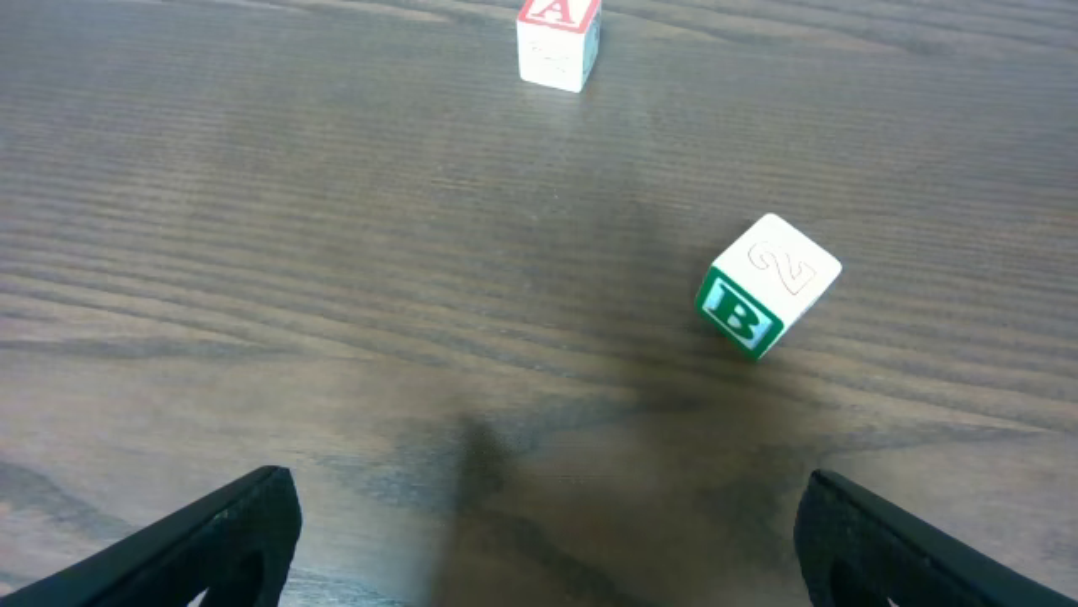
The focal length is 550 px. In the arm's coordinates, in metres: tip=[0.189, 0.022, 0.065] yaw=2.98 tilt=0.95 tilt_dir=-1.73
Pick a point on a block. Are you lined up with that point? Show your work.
Block: pixel (768, 277)
Spot straight below the gripper: (542, 539)
Error right in the image: about 0.071 m
Error up in the image: about 0.073 m
Image right, in the arm's axes = (cos(yaw), sin(yaw)) = (cos(2.98), sin(2.98)) = (-0.987, 0.161)
Image up, in the arm's axes = (-sin(yaw), cos(yaw)) = (-0.161, -0.987)
Move = error right * image right + error up * image up = 0.071 * (-0.987, 0.161) + 0.073 * (-0.161, -0.987) = (-0.082, -0.061) m
Target = tip + move = (0.189, 0.022) + (-0.082, -0.061) = (0.107, -0.039) m
Length of the move = sqrt((-0.082)^2 + (-0.061)^2) = 0.102 m
Lined up (within 0.02 m)? 0.102 >= 0.02, so no
